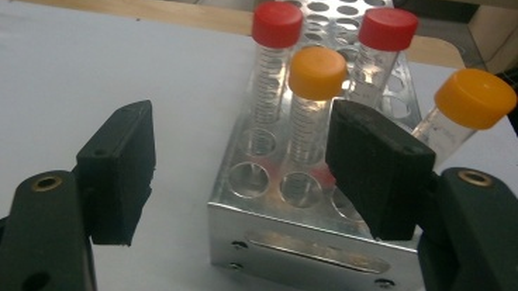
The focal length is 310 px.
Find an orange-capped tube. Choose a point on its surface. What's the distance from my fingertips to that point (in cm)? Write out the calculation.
Where the fingertips would meet: at (243, 142), depth ≈ 11.2 cm
Orange-capped tube: at (475, 97), depth ≈ 10.2 cm
Forward = object depth − fingertip depth = 10.2 − 11.2 = -1.0 cm
Right of the fingertips ≈ 7.7 cm
Down from the fingertips ≈ -1.6 cm
Total distance = √(forward² + right² + down²) = √((-1.0)² + 7.7² + (-1.6)²) = 7.9 cm
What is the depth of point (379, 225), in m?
0.077
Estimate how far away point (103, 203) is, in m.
0.073
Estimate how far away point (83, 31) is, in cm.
37.3
